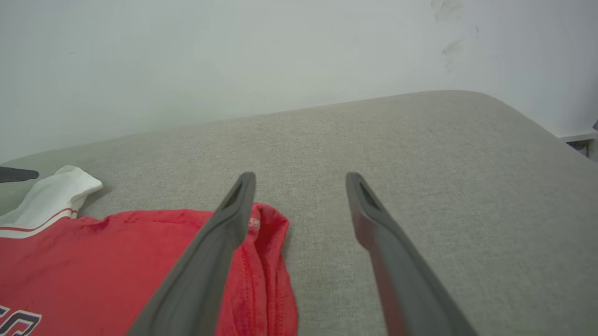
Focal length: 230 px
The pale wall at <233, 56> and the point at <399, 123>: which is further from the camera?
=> the pale wall at <233, 56>
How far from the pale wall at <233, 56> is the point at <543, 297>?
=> 58.5cm
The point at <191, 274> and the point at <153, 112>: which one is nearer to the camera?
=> the point at <191, 274>
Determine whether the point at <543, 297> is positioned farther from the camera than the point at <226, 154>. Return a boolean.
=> false
